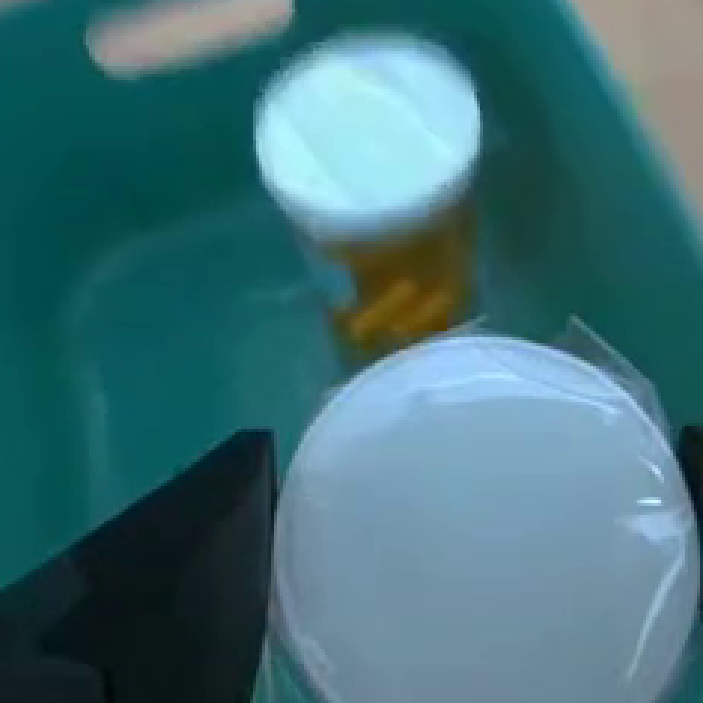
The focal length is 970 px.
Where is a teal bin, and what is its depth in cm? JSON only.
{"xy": [132, 338], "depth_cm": 24.8}
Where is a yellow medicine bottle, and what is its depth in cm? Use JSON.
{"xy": [364, 111], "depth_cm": 19.0}
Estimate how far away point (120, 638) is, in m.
0.061
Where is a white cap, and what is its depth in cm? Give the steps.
Position in the image: (484, 507)
Edges: (275, 557), (698, 557)
Apparent span = 698 - 275 = 423 px
True span ≈ 4.2 cm
Depth = focal length · true span / apparent span = 970 · 4.2 / 423 = 9.6 cm
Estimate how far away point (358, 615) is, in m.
0.095
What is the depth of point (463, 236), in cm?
20.5
